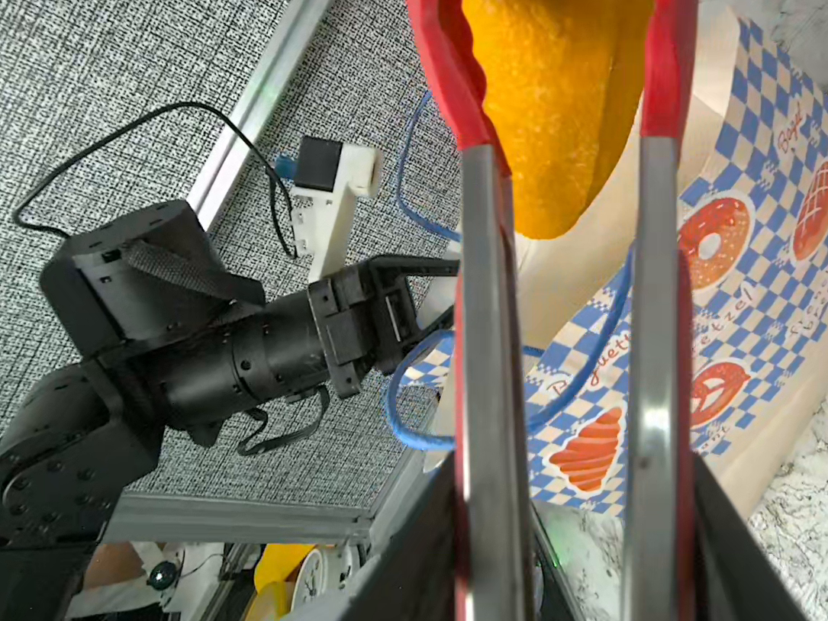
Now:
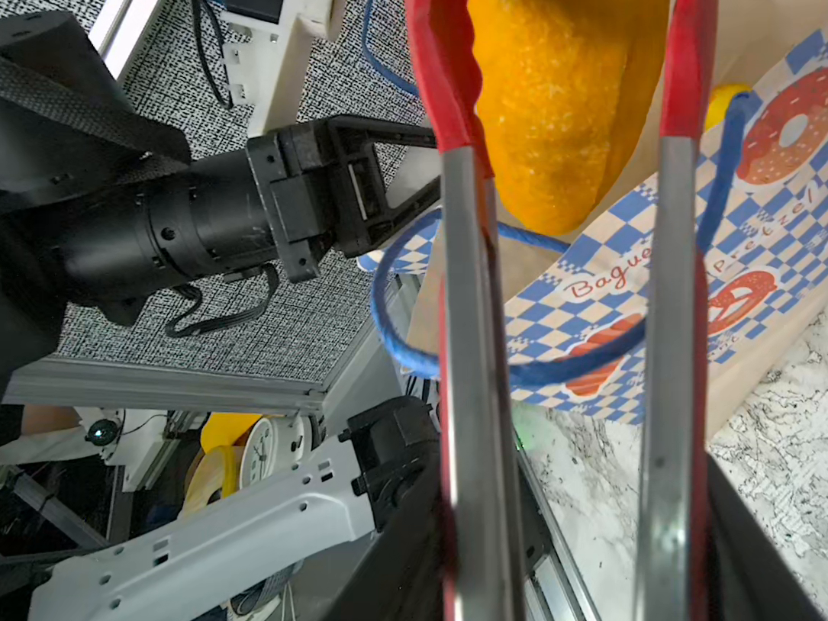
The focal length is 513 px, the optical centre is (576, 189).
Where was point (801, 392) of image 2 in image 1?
[814, 483]
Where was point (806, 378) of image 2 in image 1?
[817, 468]
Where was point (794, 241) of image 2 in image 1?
[749, 333]
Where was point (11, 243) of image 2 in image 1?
[131, 381]
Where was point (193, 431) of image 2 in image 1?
[247, 571]
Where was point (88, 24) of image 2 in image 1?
[186, 197]
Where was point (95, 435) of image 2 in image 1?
[155, 579]
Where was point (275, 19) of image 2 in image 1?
[330, 188]
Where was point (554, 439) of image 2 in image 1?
[588, 552]
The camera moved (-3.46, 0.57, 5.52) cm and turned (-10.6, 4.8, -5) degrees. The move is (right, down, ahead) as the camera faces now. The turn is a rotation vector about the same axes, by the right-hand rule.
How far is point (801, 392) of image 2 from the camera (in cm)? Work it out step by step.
Same point in image 1: (814, 483)
Lens distortion: small, but non-square pixels can throw off triangulation
Depth by eye: about 36.7 cm
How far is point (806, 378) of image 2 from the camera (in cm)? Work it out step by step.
Same point in image 1: (817, 468)
Lens distortion: small, but non-square pixels can throw off triangulation
Depth by eye: about 36.8 cm
